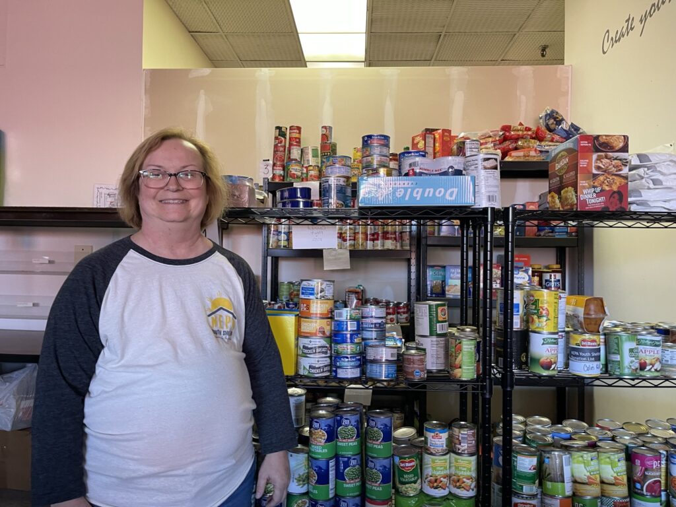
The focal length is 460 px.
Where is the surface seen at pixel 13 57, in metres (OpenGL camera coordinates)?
(-2.32, 1.40, -3.31)

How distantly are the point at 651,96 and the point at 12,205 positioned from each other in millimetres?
3994

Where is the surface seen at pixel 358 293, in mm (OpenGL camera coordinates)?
(128, -246, -2846)

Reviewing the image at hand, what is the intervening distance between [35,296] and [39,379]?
257cm

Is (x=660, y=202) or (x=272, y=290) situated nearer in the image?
(x=660, y=202)

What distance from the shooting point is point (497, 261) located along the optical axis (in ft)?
9.39

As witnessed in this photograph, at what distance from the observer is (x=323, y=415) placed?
5.21 feet

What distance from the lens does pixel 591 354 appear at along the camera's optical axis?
1607 mm

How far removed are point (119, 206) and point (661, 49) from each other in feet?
7.83

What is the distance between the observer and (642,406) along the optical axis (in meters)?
2.23

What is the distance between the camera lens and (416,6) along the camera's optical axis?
356 centimetres

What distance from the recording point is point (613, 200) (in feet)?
5.21

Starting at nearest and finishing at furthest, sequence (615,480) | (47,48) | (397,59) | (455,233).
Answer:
(615,480) → (455,233) → (47,48) → (397,59)

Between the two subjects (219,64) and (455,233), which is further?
(219,64)

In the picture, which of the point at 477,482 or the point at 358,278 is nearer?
the point at 477,482

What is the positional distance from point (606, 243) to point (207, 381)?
2496 millimetres

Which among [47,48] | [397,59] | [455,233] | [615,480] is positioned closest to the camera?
[615,480]

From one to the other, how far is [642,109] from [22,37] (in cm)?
398

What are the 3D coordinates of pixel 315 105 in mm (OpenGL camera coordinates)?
(-166, 1080, -3371)

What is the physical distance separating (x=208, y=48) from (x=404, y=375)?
396 cm

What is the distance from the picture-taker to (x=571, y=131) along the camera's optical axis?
9.29 feet

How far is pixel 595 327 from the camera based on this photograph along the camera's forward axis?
167cm

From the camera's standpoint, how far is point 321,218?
1.68 meters
